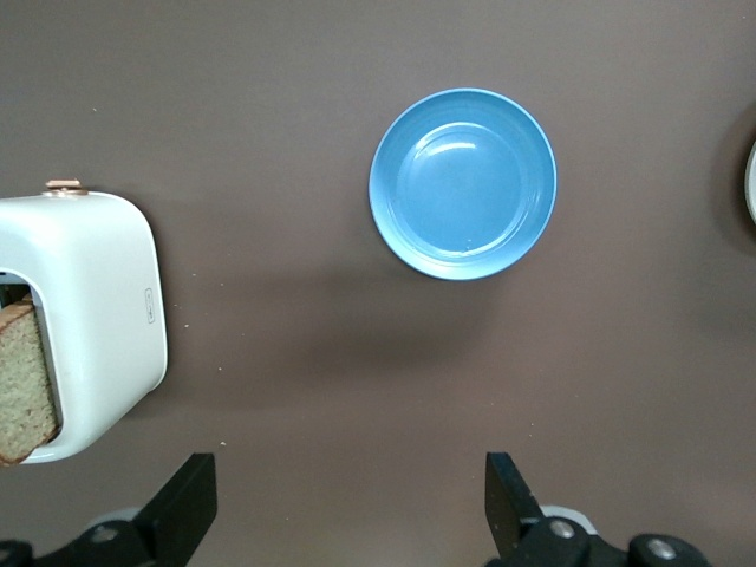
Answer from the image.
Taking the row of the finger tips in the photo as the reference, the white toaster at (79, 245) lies above it.
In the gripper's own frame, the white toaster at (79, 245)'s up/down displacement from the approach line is 8 cm up.
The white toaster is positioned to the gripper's left.
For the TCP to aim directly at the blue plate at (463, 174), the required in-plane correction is 10 cm right and 16 cm up.
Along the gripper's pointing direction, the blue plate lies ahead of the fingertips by 35 cm.
